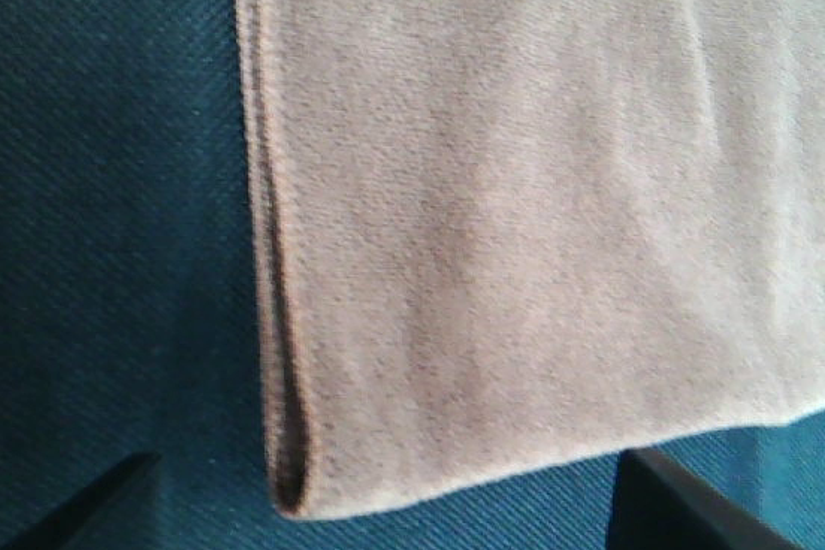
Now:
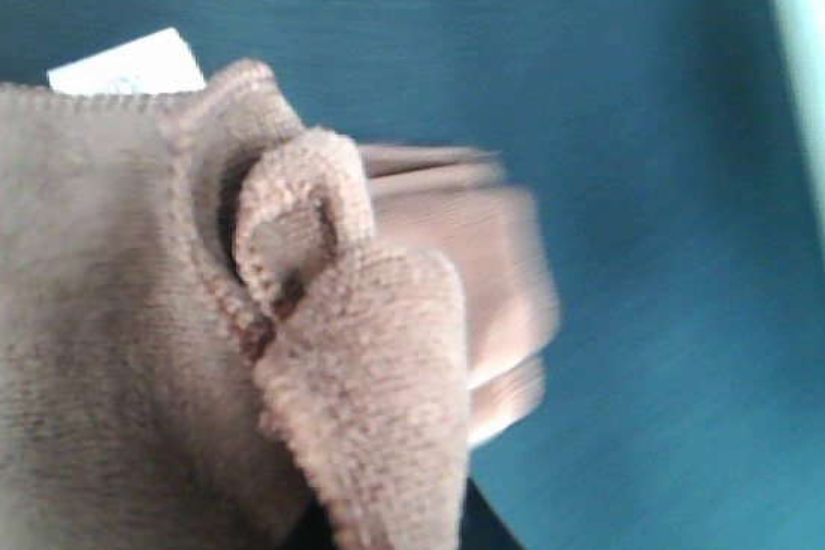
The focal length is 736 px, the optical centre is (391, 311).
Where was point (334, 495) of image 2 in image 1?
moved
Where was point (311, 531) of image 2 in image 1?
on the gripper
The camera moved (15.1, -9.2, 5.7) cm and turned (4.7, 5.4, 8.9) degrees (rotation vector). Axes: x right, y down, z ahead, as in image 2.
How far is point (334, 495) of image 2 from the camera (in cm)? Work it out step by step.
Match in image 1: it moved, so can't triangulate
Estimated depth: about 8.2 cm
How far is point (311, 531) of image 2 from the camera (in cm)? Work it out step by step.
Match in image 1: it moves with the camera, so can't triangulate
Estimated depth: about 9.0 cm
